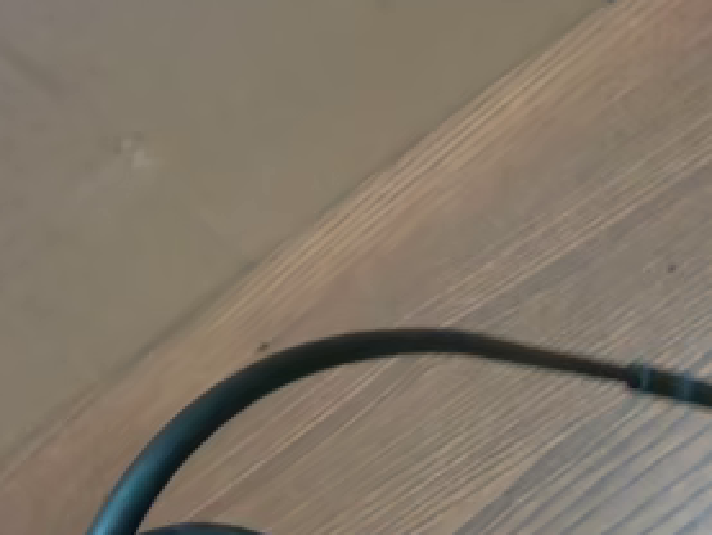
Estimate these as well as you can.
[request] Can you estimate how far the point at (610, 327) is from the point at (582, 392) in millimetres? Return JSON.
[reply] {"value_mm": 35}
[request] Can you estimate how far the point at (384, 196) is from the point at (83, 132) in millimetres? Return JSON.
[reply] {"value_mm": 186}
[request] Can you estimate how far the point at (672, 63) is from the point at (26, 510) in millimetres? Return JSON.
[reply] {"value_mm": 511}
